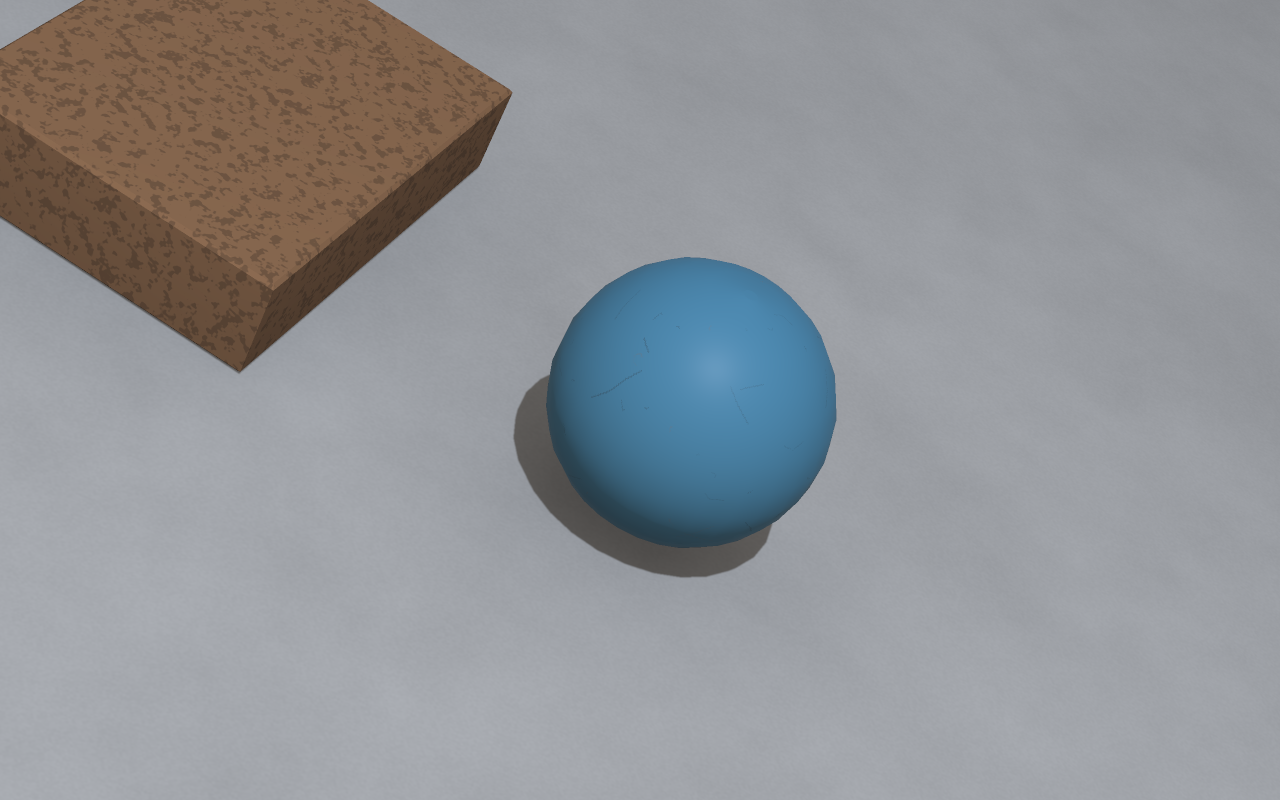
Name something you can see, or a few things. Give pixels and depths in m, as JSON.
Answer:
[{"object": "ball", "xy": [691, 402], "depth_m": 0.493}]

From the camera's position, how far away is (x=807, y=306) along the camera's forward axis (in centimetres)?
61.6

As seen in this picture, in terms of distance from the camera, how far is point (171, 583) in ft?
1.544

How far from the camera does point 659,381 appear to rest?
494 mm

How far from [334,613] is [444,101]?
0.463ft

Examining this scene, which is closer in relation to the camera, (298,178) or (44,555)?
(44,555)

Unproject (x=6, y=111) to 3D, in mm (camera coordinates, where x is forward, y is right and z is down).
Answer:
(513, -122, -56)

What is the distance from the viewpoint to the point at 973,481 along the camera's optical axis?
0.591 meters

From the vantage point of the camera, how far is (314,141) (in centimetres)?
54.6

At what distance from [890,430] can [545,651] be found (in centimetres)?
12.8

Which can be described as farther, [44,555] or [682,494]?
[682,494]

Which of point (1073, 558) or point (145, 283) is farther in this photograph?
point (1073, 558)

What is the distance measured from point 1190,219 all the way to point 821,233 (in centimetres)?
13.3

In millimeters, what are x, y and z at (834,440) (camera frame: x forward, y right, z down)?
(582, 42, 9)

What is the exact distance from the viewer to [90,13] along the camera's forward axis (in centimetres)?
54.9

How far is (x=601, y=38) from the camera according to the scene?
2.196 feet

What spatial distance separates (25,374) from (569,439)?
102 mm

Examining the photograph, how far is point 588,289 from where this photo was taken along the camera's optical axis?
587mm
